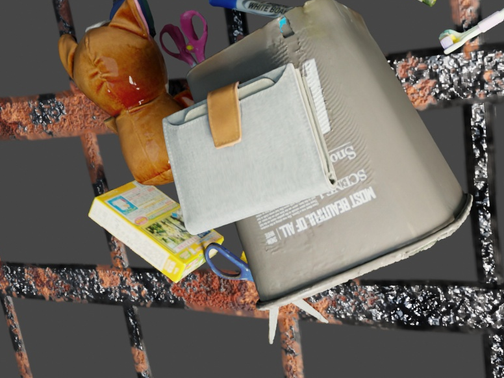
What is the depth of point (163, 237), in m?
0.71
